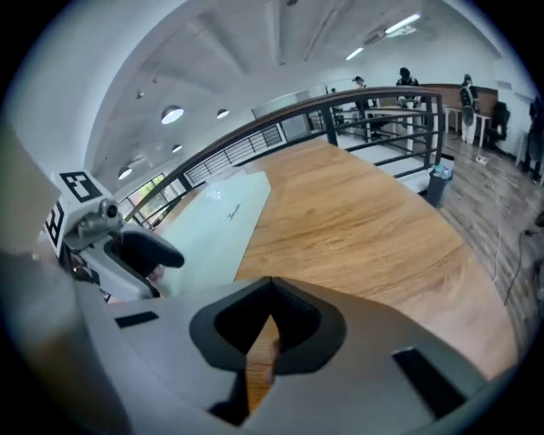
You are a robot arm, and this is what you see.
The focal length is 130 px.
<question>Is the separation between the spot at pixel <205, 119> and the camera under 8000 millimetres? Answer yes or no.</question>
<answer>Yes</answer>
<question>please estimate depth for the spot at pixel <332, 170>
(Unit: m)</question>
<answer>Close to 0.314 metres.</answer>
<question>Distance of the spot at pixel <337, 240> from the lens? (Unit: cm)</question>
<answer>16.2 centimetres, roughly.</answer>
